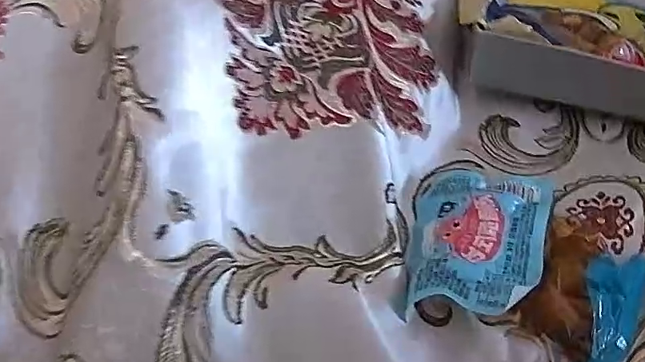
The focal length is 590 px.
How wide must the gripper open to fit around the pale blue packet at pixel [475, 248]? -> 62 millimetres wide.
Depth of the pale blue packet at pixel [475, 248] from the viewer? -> I'd estimate 252 millimetres.
